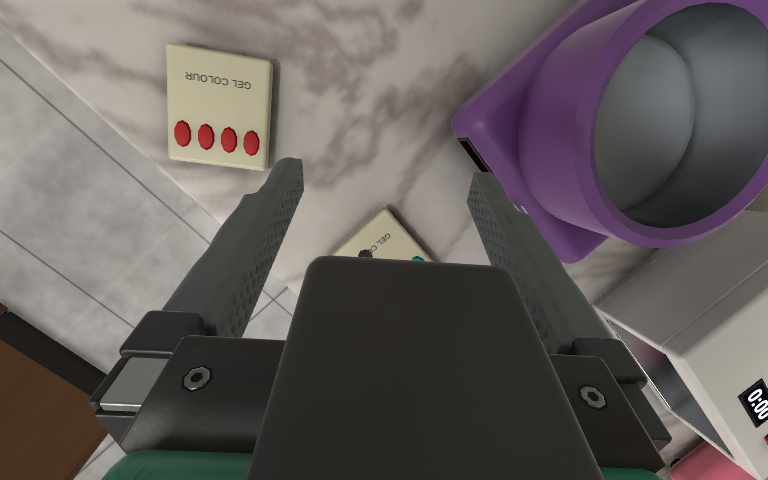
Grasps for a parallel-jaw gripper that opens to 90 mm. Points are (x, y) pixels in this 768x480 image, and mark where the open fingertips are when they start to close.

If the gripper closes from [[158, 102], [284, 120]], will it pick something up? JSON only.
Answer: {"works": true}

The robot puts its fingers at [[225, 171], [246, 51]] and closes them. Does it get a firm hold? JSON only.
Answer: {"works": true}

